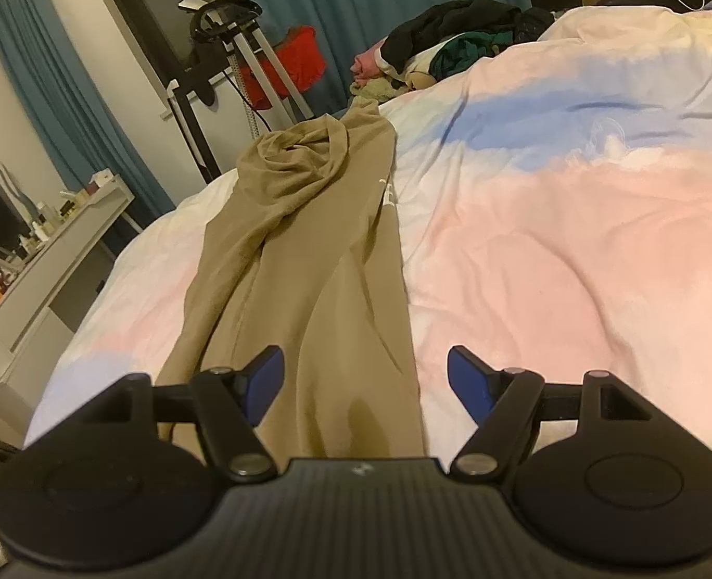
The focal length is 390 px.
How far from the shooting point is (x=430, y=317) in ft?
0.85

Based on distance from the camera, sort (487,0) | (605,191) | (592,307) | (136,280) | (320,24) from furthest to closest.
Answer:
(320,24)
(487,0)
(136,280)
(605,191)
(592,307)

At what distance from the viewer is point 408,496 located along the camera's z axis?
0.05 metres

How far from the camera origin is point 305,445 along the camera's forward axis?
0.21 meters

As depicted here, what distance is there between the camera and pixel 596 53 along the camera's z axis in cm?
40.3

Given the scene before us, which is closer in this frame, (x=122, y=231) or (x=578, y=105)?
(x=578, y=105)

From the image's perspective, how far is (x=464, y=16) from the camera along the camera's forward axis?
969 mm

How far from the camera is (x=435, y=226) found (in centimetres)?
32.7

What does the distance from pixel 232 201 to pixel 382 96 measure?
0.98 meters

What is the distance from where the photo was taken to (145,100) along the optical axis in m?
1.57

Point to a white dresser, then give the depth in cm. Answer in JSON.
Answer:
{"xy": [46, 277], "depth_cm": 106.8}

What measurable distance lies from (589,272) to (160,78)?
2.07m

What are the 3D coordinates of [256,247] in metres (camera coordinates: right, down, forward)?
(-0.110, -0.045, 0.414)

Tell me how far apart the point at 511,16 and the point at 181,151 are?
5.368ft

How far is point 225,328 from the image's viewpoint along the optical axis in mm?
334

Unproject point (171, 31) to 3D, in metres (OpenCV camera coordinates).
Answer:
(-0.955, -1.289, 1.467)

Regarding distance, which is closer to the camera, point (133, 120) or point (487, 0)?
point (487, 0)

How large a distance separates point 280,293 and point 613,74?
49.3 centimetres

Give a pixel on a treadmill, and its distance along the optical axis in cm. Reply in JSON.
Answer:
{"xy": [233, 58], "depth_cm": 102.5}
